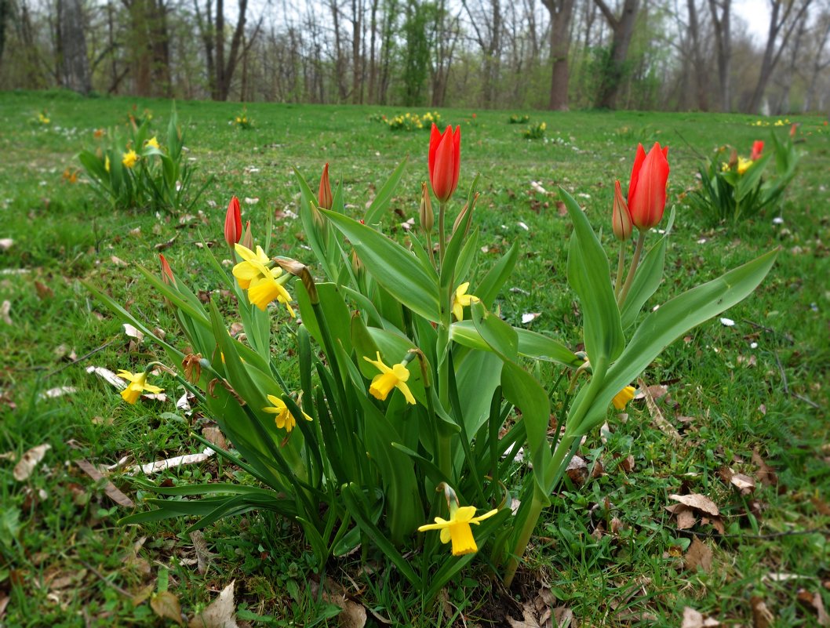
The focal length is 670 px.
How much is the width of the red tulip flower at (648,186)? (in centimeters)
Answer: 2.4 centimeters
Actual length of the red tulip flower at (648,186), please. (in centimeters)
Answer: 5.9 centimeters
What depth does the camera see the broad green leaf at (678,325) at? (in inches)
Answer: 18.1 inches
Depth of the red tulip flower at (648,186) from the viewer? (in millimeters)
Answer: 439 millimeters
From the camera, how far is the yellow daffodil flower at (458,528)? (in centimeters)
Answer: 43.5 centimeters
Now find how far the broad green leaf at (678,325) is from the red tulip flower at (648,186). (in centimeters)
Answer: 9.8 centimeters
